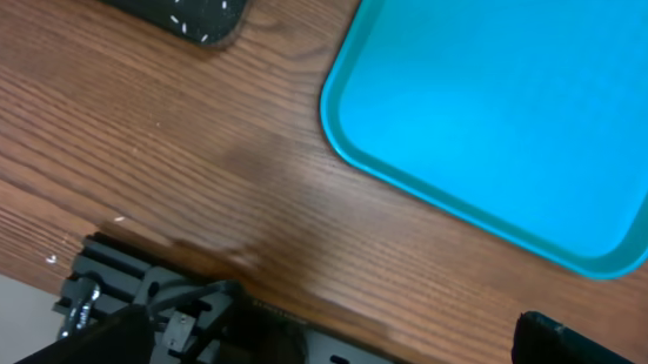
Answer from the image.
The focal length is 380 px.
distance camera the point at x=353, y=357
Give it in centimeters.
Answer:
28.6 cm
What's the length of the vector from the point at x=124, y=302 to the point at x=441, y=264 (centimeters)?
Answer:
24.4 cm
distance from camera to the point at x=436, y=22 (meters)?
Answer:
0.299 m
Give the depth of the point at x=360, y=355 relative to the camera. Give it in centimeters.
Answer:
28.8 cm
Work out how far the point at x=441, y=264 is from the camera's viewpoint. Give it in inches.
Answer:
12.3 in
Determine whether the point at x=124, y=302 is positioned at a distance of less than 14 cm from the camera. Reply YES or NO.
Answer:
NO
